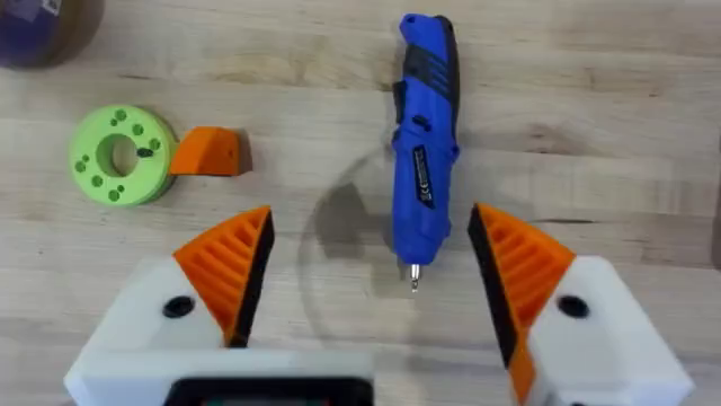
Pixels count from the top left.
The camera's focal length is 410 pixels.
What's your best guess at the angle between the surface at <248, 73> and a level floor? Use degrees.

0

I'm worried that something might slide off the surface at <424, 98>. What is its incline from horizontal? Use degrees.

10

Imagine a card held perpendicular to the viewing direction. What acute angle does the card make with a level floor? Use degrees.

4

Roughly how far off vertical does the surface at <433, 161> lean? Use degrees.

73

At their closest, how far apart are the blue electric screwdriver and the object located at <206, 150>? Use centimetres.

13.1

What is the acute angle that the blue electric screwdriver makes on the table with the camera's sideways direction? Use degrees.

90

